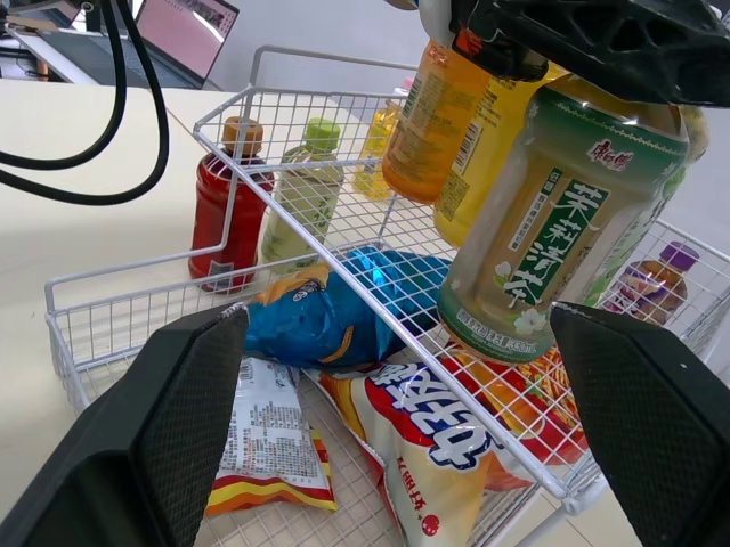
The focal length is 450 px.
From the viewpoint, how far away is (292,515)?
0.880 feet

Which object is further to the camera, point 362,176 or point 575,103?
point 362,176

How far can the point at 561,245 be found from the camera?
0.161m

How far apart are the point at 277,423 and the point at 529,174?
0.199 metres

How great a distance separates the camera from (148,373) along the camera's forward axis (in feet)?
0.217

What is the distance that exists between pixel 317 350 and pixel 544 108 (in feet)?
0.640

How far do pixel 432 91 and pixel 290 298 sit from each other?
159 millimetres

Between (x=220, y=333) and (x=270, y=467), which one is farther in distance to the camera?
(x=270, y=467)

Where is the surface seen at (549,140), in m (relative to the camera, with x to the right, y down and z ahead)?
(0.062, -0.046, 0.151)

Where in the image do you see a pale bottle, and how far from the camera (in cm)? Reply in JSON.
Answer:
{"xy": [299, 194], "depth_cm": 39.0}

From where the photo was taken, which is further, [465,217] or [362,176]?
[362,176]

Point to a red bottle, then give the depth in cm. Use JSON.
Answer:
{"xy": [209, 217], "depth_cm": 35.1}

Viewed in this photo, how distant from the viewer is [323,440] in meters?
0.313

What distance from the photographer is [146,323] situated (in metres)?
0.349

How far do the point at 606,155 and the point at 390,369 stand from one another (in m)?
0.190

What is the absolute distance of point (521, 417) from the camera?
0.832ft

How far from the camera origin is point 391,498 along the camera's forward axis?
0.866 ft

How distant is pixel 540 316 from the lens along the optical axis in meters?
0.178

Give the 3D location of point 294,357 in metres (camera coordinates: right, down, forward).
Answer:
(-0.051, 0.056, 0.309)
